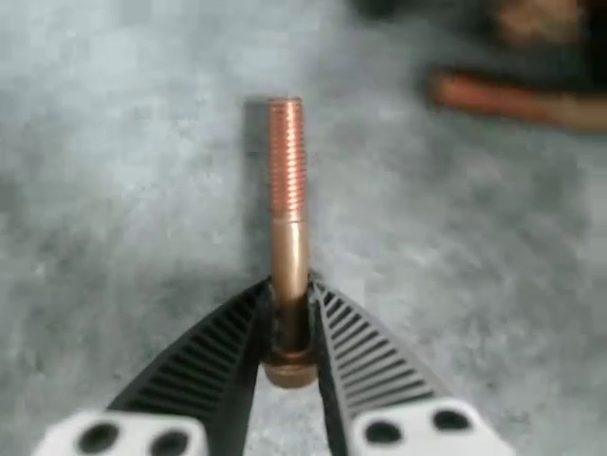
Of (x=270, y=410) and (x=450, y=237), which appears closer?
(x=450, y=237)

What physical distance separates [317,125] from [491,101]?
4.4cm

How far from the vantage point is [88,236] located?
13.3 cm

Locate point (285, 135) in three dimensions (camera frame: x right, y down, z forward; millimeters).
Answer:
(-5, -24, 113)

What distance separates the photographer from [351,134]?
0.117 metres

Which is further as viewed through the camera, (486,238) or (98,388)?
(98,388)

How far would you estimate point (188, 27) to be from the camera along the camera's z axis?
11.1cm

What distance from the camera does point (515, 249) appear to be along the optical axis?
0.125 m

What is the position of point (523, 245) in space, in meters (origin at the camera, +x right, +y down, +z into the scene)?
(0.063, 0.005, 0.125)

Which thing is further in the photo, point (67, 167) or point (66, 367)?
point (66, 367)

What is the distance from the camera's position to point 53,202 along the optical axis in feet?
0.428

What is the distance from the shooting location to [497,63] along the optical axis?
0.357 feet

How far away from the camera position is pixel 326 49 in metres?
0.110

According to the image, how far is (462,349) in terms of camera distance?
13.8cm

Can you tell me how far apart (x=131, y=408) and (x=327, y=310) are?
5.1 centimetres

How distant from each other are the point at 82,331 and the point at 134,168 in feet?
0.202

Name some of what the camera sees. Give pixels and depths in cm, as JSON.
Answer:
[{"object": "grey counter", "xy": [115, 172], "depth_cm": 12.6}, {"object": "copper bolt", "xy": [286, 181], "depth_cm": 11.4}]

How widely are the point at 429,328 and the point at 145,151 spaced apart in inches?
3.98
